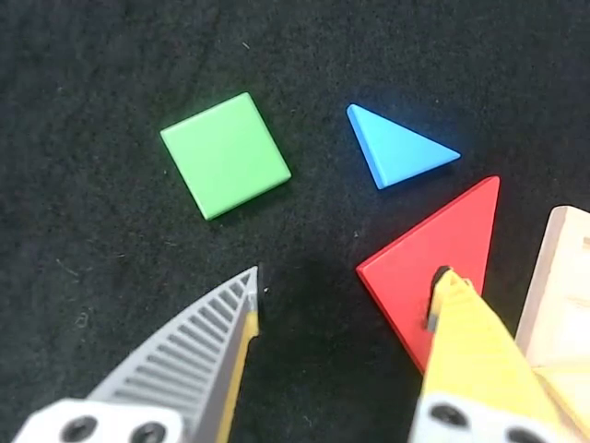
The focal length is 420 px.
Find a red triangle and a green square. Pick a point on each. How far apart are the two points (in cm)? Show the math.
Red triangle: at (454, 237), depth: about 15.9 cm
Green square: at (224, 151), depth: about 15.0 cm
Gap in the image plane: about 9.1 cm
Depth gap = 15.9 - 15.0 = 0.9 cm
Distance = sqrt(gap in the image plane^2 + depth gap^2) = sqrt(9.1^2 + 0.9^2) = 9.1 cm
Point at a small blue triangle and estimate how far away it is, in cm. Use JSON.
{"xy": [398, 154], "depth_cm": 16.0}
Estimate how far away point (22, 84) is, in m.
0.152
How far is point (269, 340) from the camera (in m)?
0.156
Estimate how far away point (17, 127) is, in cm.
15.1
